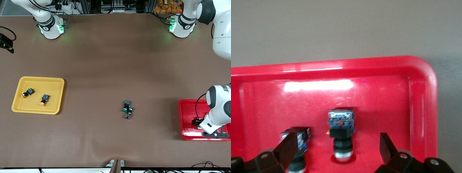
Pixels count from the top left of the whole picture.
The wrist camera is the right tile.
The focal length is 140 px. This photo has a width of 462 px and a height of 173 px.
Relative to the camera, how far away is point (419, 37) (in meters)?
0.20

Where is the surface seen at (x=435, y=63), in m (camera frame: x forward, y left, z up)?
(0.199, -0.125, 0.036)

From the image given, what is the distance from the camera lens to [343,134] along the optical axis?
0.19 m

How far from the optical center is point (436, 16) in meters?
0.19

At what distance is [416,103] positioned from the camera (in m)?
0.19

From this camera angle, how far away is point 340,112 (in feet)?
0.64

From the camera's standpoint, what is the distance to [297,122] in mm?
234

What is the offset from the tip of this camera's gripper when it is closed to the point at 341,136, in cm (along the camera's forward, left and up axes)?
(2.8, -0.1, -0.4)

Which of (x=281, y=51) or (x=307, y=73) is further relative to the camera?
(x=281, y=51)

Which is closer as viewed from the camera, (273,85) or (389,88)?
(389,88)

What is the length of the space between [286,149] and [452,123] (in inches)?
8.66

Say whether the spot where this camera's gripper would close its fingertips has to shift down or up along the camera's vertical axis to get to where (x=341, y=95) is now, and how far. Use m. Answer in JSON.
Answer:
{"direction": "up", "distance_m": 0.050}

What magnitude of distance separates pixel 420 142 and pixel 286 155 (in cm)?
16.8

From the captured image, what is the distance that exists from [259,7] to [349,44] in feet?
0.55

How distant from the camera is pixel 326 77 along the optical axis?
0.722 ft

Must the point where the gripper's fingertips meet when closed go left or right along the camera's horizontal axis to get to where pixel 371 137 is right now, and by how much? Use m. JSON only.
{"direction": "right", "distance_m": 0.048}

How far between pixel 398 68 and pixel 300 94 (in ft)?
0.51

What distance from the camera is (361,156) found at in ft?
0.73

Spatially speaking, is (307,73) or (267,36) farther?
(267,36)

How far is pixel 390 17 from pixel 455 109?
0.536ft

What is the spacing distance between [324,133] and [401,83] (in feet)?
0.47

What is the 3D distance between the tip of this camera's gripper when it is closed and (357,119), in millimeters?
62

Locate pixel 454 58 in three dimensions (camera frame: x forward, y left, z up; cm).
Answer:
(19.5, -15.0, 4.1)

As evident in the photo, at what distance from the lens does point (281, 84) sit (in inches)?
9.18

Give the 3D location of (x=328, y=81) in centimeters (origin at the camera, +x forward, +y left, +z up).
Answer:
(22.1, 3.0, 1.1)
